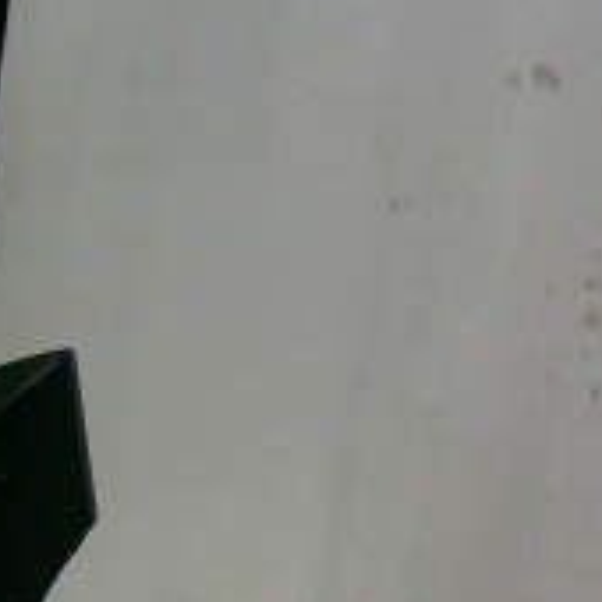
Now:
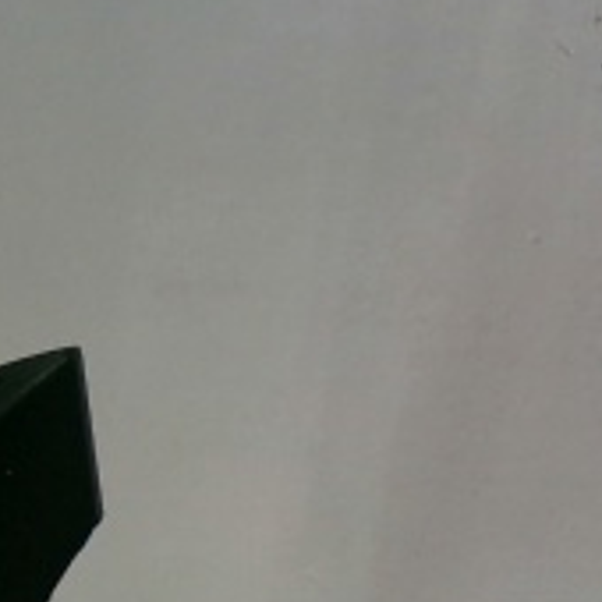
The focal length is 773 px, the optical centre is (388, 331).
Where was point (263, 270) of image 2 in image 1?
[270, 588]
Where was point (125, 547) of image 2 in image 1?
out of view
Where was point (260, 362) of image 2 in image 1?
out of view
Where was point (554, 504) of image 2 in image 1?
out of view
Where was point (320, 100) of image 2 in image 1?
[328, 427]
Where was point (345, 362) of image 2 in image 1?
out of view
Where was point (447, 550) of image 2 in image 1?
out of view
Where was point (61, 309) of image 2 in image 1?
out of view
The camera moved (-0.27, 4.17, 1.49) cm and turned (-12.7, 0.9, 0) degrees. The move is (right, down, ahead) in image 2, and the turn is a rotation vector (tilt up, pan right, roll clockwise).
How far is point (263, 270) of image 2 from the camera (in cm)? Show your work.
Same point in image 1: (270, 588)
Lens distortion: small
Corrected for the turn = (270, 588) rotated by (12.7, -0.9, 0) degrees = (263, 408)
Parallax in y = 408 - 270 = 138 px
Pixels from centre = 408 - 331 = 77 px
Depth = (focal length * move down - pixels from centre * move ahead) / parallax = (773 * 4.17 - 77 * 1.49) / 138 = (3223.41 - 114.73) / 138 = 3108.68 / 138 = 22.5 cm
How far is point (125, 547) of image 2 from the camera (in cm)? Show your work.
Same point in image 1: out of view, so can't triangulate
Depth: about 23.9 cm
